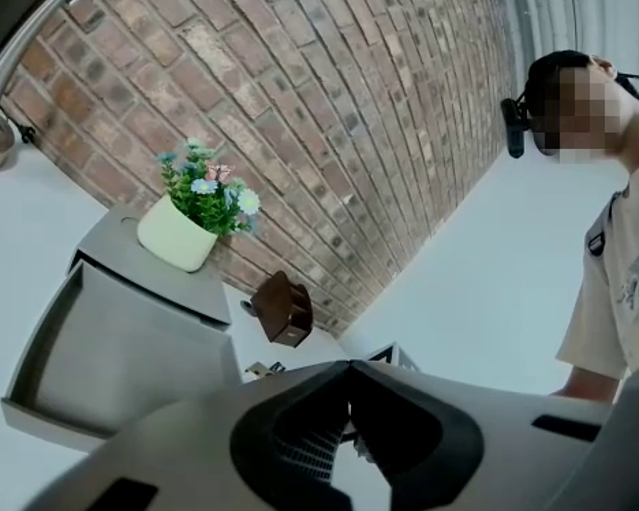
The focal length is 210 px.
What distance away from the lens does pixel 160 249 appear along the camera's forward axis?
28.4 centimetres

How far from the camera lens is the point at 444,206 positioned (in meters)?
0.88

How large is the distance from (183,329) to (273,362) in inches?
7.86

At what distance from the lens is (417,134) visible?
590mm

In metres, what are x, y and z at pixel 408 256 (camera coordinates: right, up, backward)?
(0.427, -0.001, -0.921)

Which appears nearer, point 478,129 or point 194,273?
point 194,273

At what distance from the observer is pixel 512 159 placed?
896mm

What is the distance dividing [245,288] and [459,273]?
0.87 meters

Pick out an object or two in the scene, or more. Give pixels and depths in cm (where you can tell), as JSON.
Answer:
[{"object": "grey open container", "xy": [41, 376]}, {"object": "potted plant", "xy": [179, 232], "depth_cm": 29.2}]

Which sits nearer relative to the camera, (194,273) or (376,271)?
(194,273)

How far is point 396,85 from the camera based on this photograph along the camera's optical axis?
46.9 cm

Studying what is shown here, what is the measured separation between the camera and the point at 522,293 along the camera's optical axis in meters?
0.60

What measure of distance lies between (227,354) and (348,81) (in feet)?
2.04

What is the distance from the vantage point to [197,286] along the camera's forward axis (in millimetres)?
324

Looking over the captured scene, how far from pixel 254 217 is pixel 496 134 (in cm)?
137.5

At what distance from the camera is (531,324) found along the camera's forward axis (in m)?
0.52

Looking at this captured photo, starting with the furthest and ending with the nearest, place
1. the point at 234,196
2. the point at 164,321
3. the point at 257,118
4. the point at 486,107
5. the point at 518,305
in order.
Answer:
the point at 486,107 > the point at 518,305 > the point at 257,118 > the point at 234,196 > the point at 164,321

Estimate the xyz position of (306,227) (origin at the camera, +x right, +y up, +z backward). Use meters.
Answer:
(-0.037, 0.078, -0.571)
